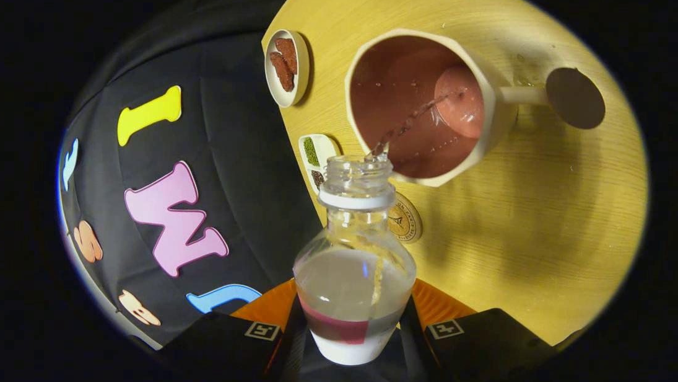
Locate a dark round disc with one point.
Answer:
[574,97]

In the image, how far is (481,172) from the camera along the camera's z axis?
16.7 cm

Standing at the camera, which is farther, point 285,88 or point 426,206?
point 285,88

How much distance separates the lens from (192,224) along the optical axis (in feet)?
1.644

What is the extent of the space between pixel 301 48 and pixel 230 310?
89.5 centimetres

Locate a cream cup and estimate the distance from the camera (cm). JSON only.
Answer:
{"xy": [490, 95], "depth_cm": 5.1}

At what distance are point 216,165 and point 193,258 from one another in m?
0.348

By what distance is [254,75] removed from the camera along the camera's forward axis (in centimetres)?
56.9

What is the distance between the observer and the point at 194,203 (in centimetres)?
50.7

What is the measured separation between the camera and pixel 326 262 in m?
0.083

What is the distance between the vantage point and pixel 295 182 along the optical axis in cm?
65.3

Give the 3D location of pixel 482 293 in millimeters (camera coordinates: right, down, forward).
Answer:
(213, 179, 212)

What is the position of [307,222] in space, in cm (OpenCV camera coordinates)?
(-10.8, 12.0, 67.2)

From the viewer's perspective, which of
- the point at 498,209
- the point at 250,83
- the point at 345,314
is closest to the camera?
the point at 345,314

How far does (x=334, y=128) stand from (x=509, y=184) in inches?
11.52

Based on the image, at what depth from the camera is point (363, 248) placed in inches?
3.18

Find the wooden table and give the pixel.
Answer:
[543,210]

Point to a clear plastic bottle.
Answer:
[355, 272]

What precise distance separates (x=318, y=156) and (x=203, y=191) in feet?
1.312

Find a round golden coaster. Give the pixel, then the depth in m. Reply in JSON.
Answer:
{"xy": [405, 219], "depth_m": 0.289}

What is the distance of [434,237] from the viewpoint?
0.860 ft

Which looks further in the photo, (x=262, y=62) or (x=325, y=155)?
(x=262, y=62)
